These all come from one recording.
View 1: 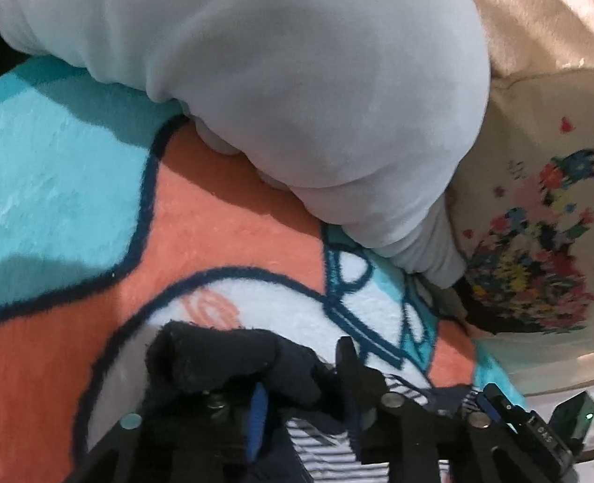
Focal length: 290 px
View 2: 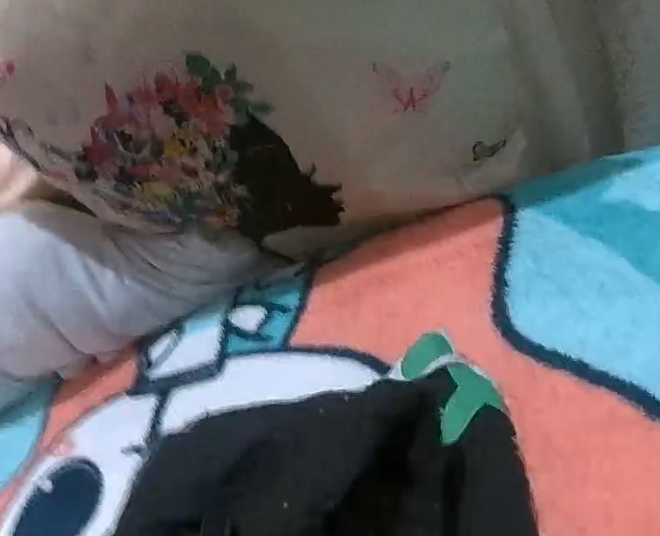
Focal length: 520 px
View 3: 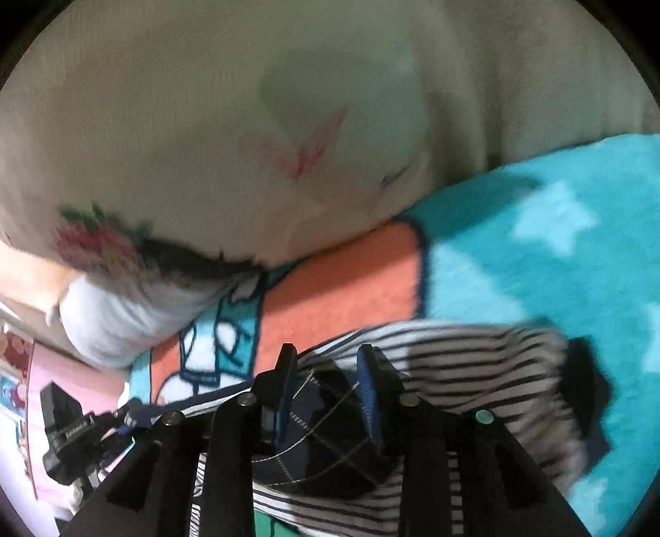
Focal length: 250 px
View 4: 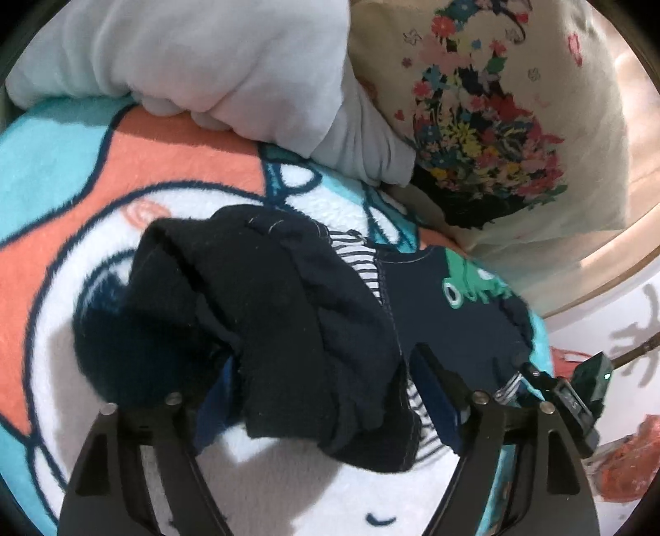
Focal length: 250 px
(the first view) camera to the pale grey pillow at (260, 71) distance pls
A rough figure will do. 4 inches
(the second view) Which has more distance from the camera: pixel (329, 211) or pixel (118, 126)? pixel (329, 211)
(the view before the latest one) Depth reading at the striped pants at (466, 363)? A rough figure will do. 4 inches
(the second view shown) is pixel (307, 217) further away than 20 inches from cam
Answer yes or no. no
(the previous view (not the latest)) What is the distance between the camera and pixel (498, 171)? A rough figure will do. 5 inches
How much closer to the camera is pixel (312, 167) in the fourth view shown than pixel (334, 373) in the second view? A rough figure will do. 2 inches
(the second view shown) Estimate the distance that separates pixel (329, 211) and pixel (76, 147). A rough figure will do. 6 inches
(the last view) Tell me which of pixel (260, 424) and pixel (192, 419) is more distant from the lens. pixel (260, 424)
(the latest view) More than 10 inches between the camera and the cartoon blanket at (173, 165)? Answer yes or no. no
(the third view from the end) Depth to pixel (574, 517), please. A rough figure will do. 6 inches
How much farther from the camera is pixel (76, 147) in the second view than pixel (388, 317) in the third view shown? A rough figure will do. 6 inches
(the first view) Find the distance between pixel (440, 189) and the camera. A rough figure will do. 6 inches
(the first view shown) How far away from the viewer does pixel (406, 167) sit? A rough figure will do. 5 inches
